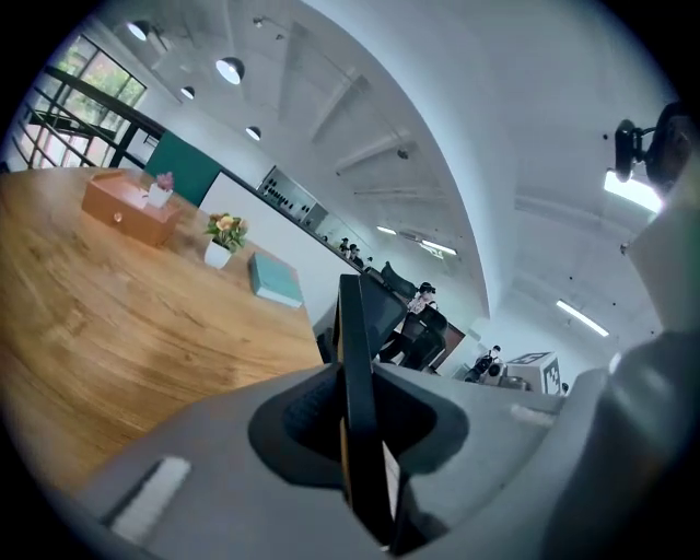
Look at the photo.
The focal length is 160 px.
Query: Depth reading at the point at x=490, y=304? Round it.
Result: Approximately 2.8 meters.
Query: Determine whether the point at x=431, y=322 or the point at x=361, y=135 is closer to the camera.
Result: The point at x=431, y=322, I think.
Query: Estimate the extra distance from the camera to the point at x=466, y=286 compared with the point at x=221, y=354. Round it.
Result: It's 3.8 meters farther away.
